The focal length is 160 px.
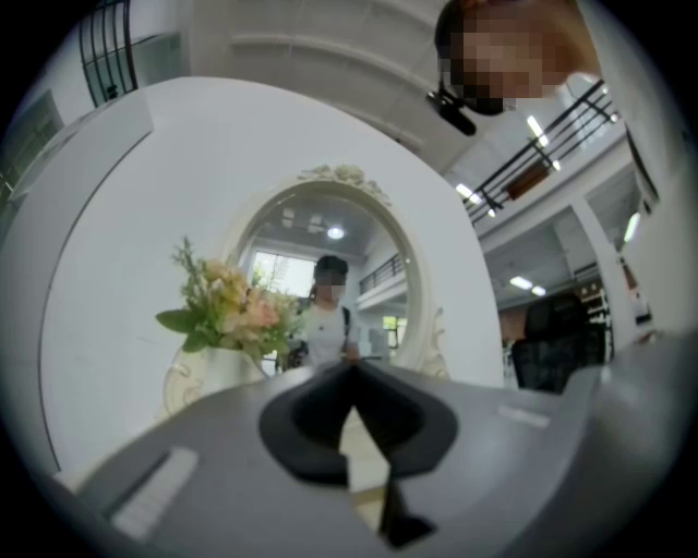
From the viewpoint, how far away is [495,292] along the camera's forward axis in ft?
12.887

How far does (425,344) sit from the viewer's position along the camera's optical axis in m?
0.369

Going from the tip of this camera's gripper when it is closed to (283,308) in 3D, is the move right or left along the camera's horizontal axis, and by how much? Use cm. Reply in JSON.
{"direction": "left", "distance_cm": 10.2}

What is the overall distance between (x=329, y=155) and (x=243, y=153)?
319mm

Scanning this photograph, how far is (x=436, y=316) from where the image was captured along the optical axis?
16.25 inches

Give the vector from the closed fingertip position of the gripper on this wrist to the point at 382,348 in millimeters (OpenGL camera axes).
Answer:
(72, -125, -287)

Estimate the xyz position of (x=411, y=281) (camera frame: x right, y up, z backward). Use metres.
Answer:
(0.178, -0.009, -0.463)

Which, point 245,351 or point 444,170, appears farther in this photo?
point 444,170

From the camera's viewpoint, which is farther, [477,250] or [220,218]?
[477,250]

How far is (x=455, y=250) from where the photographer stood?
2.072 feet

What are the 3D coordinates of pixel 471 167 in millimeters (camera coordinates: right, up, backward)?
(3421, 3165, -3489)

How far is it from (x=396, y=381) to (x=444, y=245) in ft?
2.180

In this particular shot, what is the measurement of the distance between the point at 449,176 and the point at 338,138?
5063 mm

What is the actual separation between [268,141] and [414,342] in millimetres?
833

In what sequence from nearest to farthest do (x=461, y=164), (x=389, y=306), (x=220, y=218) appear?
(x=220, y=218)
(x=389, y=306)
(x=461, y=164)

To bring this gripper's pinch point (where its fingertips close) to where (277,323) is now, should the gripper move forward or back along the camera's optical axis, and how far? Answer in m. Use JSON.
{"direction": "forward", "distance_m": 0.091}

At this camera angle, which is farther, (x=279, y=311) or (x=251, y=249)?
(x=251, y=249)

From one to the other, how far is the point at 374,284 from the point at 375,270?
0.143 ft

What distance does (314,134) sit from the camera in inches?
23.01

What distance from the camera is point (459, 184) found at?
4112mm

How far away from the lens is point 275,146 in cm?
47.6

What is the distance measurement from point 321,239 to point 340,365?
40.1 cm

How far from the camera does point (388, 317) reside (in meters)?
0.433

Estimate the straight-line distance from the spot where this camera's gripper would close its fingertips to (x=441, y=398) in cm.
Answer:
6.3

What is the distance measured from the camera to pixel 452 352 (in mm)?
436

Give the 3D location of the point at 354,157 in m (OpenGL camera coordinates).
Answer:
(0.018, 0.518, -0.607)

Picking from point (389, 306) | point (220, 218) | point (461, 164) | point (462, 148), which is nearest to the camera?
point (220, 218)
